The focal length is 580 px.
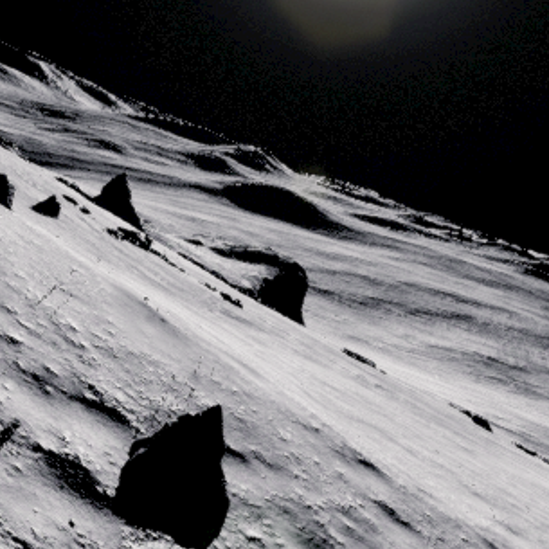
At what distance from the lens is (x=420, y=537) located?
6560 mm

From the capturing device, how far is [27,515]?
309 centimetres

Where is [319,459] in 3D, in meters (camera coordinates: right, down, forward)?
(0.54, 2.17, 6.73)

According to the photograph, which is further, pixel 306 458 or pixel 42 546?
pixel 306 458

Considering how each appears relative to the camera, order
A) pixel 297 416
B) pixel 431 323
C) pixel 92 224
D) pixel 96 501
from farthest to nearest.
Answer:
1. pixel 431 323
2. pixel 92 224
3. pixel 297 416
4. pixel 96 501

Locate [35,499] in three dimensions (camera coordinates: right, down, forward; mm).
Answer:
(-1304, 1237, 3234)

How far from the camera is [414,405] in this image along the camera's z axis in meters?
18.3

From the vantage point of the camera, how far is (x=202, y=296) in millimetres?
17165

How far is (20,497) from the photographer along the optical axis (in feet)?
10.4

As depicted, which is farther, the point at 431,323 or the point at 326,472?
the point at 431,323

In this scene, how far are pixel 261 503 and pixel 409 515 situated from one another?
2.78 metres

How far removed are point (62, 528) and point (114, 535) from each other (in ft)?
1.17

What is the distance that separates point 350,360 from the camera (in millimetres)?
22144

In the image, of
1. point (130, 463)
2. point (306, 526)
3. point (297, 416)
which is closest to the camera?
point (130, 463)

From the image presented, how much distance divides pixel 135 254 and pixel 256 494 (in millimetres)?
13487

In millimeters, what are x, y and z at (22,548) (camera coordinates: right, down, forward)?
(-1221, 1337, 2882)

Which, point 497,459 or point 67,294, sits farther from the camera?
point 497,459

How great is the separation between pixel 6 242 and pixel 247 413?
3.29 metres

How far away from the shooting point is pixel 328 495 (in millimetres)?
5996

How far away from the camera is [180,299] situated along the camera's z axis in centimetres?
1482

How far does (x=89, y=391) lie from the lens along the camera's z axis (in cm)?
478

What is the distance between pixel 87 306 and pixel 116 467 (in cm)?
274

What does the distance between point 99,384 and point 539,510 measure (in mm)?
11049
